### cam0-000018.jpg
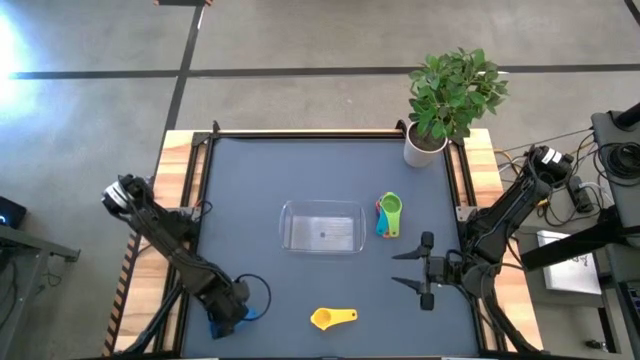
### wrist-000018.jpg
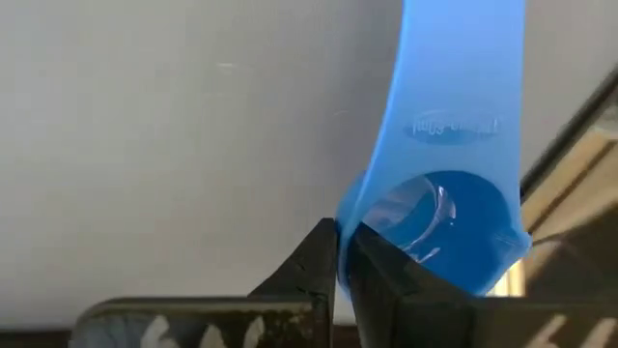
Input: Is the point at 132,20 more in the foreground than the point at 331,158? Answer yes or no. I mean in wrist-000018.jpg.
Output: Yes
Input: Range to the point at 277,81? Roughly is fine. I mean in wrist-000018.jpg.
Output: 0.12 m
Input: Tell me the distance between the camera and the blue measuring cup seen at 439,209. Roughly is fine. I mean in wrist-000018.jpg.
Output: 0.11 m
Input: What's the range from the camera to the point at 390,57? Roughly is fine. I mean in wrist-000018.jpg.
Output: 0.12 m
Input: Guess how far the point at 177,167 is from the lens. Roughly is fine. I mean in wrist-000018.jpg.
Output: 0.13 m
